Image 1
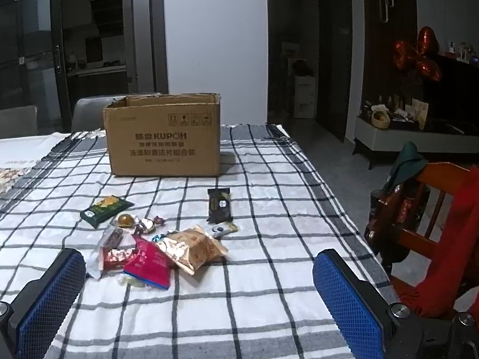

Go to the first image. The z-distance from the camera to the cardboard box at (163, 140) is 54.5 cm.
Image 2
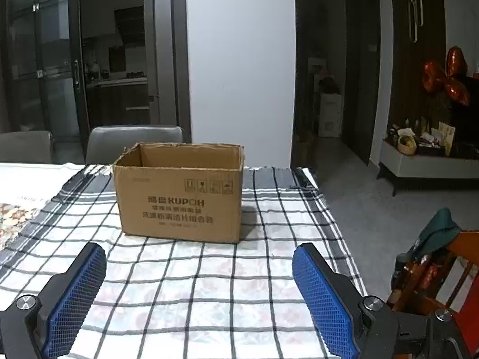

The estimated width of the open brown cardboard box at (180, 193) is 23.0 cm.
